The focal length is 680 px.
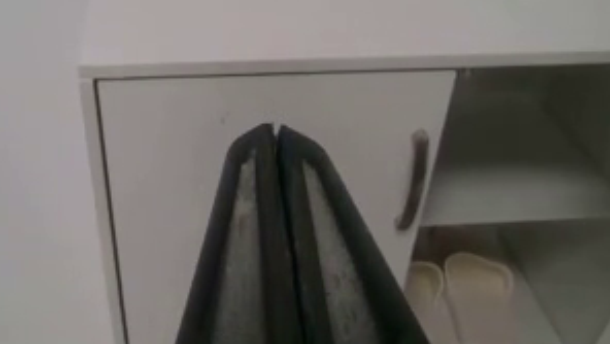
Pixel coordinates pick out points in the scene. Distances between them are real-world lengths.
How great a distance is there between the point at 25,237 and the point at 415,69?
537 mm

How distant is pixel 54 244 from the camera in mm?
773

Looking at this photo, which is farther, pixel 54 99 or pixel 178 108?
pixel 54 99

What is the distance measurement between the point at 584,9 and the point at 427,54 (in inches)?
5.58

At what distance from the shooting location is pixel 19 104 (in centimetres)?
65.4

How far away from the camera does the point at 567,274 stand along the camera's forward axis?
0.729 m

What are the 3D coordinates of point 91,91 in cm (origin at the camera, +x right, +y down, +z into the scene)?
(-12.4, -4.6, 38.0)

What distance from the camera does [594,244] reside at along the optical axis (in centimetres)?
68.0

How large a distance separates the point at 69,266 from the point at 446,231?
460 mm

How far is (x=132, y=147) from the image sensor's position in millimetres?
409

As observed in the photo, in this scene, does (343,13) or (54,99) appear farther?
(54,99)

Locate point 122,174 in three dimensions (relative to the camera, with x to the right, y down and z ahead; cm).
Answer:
(-11.6, 0.2, 41.9)

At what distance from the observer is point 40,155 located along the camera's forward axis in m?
0.695

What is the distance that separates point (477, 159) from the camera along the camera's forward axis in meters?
0.679

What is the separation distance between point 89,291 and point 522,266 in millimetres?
524

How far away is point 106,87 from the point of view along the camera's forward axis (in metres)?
0.381

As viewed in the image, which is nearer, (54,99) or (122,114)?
(122,114)

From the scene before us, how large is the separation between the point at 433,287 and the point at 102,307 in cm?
41.3

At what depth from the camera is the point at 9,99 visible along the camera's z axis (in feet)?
2.129

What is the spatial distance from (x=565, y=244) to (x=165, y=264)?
17.59 inches

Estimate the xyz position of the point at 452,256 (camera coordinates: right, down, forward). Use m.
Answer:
(0.161, 0.095, 0.783)
